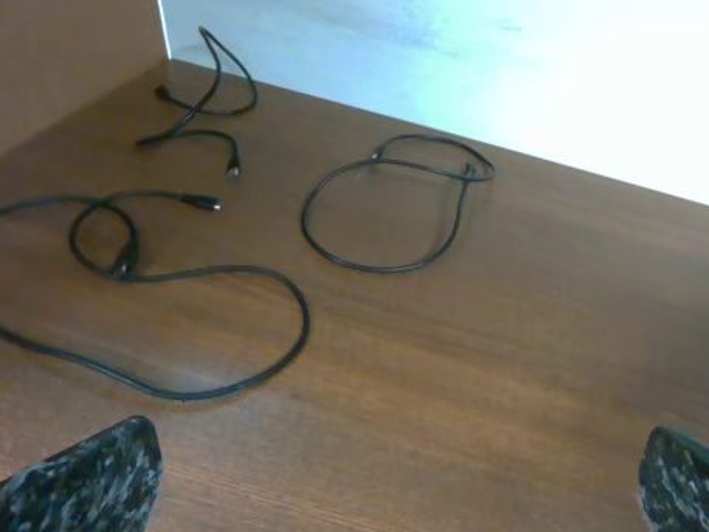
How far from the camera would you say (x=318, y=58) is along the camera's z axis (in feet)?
2.533

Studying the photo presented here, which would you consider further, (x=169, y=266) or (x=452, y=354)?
(x=169, y=266)

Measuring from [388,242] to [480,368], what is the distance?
0.603 ft

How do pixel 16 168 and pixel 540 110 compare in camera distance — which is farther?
pixel 540 110

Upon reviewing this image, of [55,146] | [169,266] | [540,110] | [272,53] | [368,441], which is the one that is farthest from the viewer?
[272,53]

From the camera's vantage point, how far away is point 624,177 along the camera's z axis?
2.372 ft

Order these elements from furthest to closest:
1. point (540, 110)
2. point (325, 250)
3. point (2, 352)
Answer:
1. point (540, 110)
2. point (325, 250)
3. point (2, 352)

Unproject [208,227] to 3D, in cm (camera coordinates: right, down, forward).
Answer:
(-15.5, -4.1, 56.3)

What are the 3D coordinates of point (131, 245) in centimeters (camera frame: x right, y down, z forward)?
(-22.1, -2.0, 53.0)

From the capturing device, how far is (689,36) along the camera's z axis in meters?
0.585

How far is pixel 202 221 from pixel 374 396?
27.9 cm

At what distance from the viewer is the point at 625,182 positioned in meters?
0.724

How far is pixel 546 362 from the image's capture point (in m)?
0.466

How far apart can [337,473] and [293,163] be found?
1.358ft

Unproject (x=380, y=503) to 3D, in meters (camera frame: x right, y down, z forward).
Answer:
(0.020, 0.172, 0.362)

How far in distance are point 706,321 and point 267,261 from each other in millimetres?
489

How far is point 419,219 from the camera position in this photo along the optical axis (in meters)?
0.608

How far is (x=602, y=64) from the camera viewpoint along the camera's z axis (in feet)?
2.097

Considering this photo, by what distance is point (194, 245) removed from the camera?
1.773ft

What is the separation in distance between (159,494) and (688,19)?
0.743m

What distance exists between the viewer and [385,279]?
0.529 m

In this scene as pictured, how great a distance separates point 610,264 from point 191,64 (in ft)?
2.312

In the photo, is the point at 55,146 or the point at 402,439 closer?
the point at 402,439
